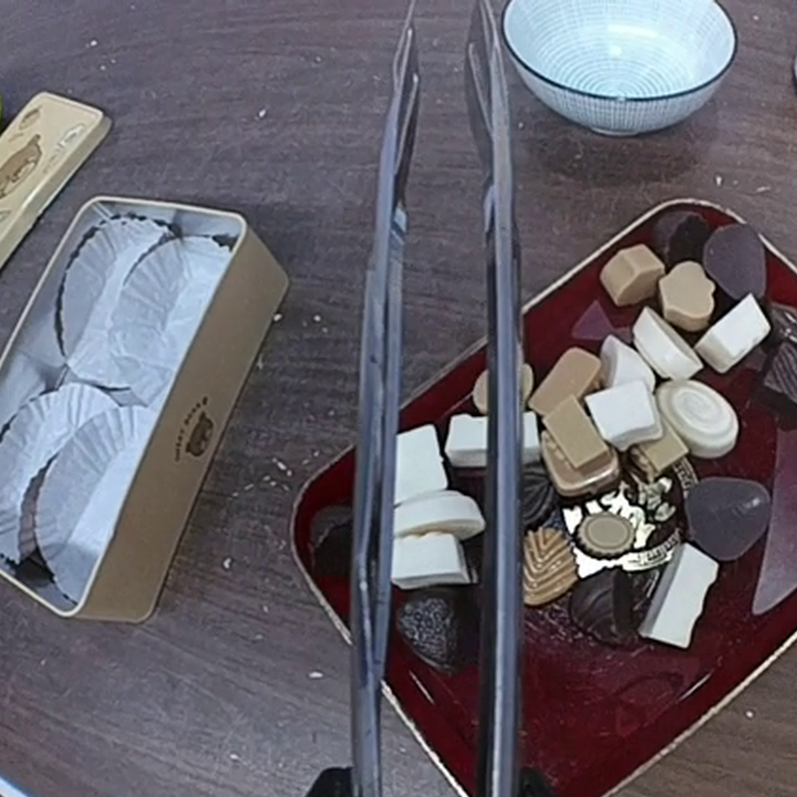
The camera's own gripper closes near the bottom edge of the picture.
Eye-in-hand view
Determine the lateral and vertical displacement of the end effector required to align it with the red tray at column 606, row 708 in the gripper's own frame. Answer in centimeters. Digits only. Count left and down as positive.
(-6.9, 9.3)

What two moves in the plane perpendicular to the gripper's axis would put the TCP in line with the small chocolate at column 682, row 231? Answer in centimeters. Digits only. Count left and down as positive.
(-10.7, -7.3)

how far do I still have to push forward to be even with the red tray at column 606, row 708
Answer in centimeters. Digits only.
10.3

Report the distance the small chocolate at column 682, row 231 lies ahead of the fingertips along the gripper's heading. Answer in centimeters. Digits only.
19.6

